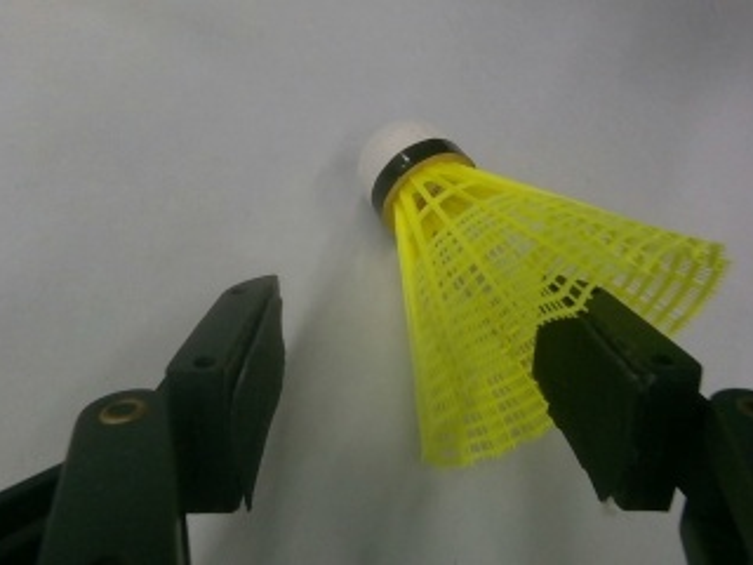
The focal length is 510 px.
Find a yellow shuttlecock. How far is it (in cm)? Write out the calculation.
Pixel: (478, 213)
Edges: (405, 300), (688, 237)
Span in the image = √((688 - 405)² + (300 - 237)²) = 290 px
Physical span ≈ 5.2 cm
Depth = focal length × physical span / span in the image = 510 × 5.2 / 290 = 9.1 cm
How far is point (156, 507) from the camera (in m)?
0.051
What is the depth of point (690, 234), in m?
0.153
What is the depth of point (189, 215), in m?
0.135
